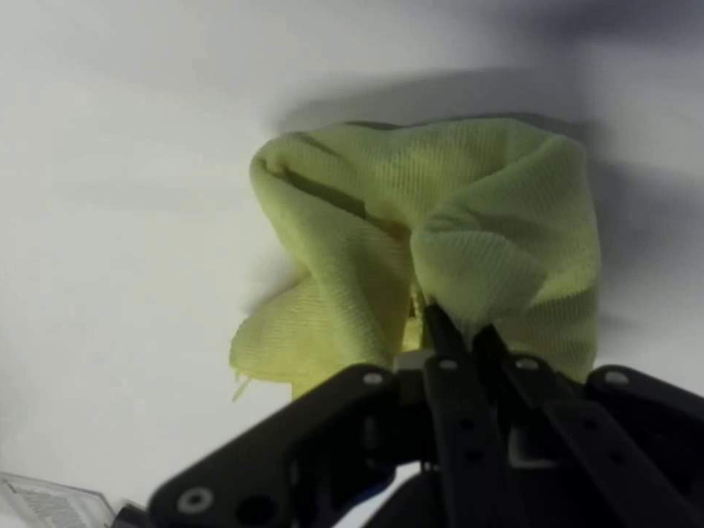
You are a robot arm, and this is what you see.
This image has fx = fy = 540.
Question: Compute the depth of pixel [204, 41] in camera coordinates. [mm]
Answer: around 219 millimeters

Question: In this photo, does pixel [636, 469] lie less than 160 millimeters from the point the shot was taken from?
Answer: yes

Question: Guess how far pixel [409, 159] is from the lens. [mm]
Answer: around 171 millimeters

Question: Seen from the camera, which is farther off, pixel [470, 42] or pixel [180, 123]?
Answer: pixel [180, 123]

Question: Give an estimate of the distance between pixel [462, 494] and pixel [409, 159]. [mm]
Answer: around 116 millimeters

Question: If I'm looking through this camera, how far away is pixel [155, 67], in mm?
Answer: around 231 millimeters

